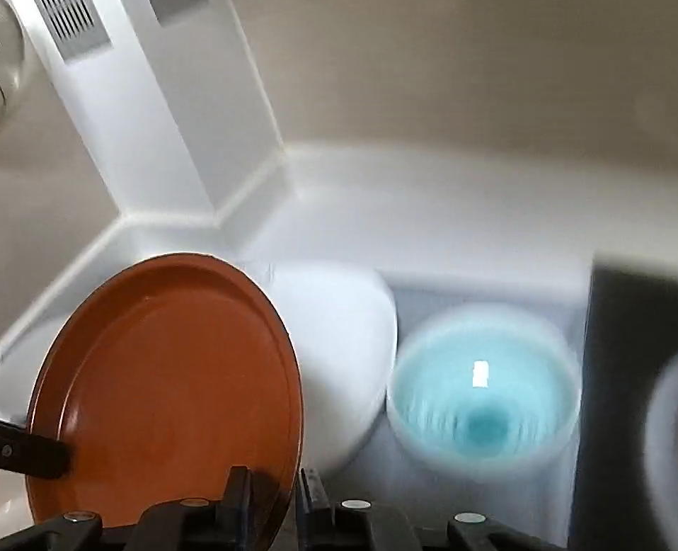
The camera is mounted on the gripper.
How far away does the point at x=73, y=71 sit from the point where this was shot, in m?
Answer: 0.483 meters.
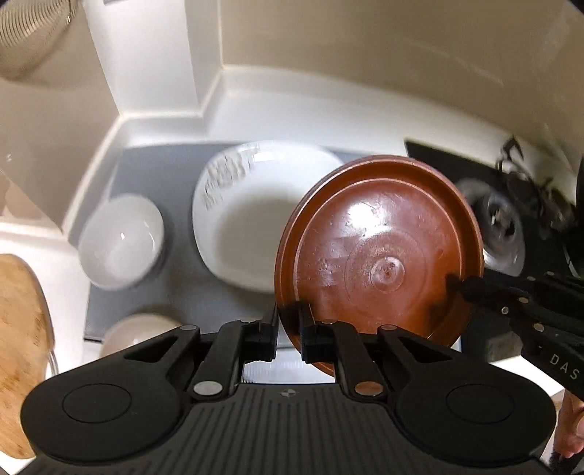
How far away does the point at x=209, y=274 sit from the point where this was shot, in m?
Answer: 0.315 meters.
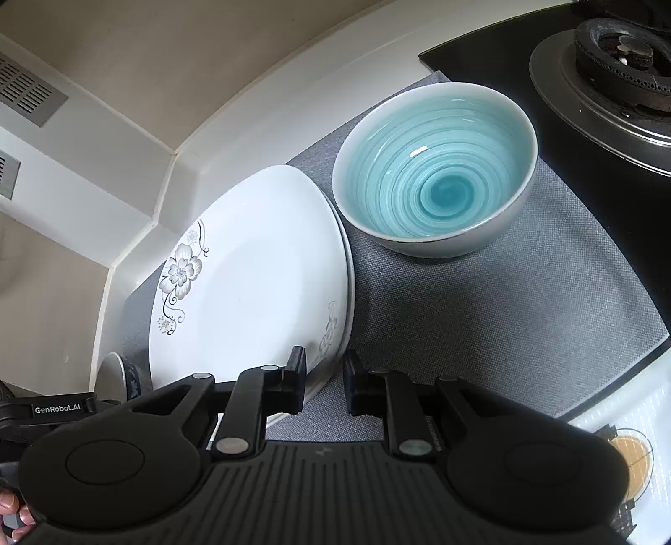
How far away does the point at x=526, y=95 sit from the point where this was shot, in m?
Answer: 0.146 meters.
